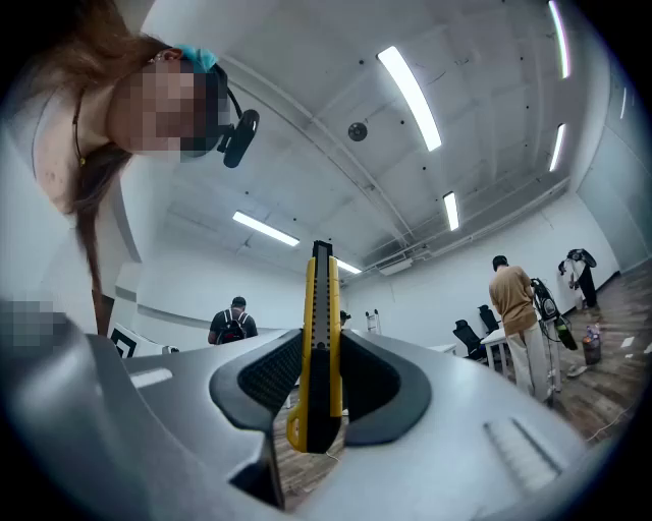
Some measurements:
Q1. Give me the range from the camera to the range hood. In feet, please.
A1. There isn't a range hood in this view.

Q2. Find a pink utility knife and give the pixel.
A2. I don't see any pink utility knife in this image.

